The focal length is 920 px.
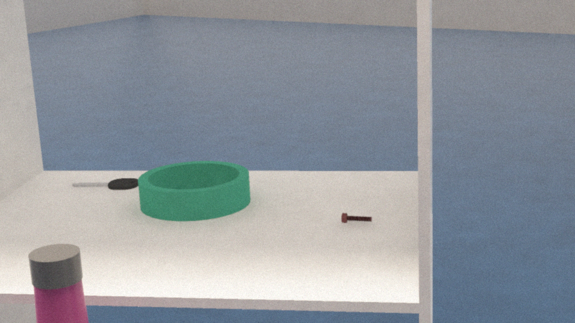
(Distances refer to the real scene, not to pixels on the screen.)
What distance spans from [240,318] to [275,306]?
585 mm

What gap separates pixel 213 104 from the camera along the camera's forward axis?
2.42 meters

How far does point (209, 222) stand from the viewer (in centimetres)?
72.4

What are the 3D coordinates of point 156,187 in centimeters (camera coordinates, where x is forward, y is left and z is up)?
(73.9, 10.4, -2.1)

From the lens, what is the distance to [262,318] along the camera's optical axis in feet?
3.77

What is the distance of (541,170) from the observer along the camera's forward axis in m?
1.71

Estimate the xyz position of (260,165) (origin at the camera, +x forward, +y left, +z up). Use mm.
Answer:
(1829, 54, -8)

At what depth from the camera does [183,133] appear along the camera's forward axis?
212.1 centimetres

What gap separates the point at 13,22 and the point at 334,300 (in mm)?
433

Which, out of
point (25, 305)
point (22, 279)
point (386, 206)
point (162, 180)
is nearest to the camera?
point (22, 279)

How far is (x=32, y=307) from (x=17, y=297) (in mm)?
277

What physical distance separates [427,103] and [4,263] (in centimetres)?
32.8

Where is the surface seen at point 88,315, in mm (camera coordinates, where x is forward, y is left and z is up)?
(1180, 254, -197)

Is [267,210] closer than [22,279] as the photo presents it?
No

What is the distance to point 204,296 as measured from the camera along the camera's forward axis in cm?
58.6

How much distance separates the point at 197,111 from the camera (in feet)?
7.69

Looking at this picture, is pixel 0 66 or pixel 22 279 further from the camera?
pixel 0 66

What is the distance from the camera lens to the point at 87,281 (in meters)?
0.62

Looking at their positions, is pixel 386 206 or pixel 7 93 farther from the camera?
pixel 7 93

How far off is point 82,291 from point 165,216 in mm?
185

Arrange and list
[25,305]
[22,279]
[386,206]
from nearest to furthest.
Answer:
1. [22,279]
2. [386,206]
3. [25,305]

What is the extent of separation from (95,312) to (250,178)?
449 millimetres

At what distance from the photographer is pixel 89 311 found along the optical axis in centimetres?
119.3
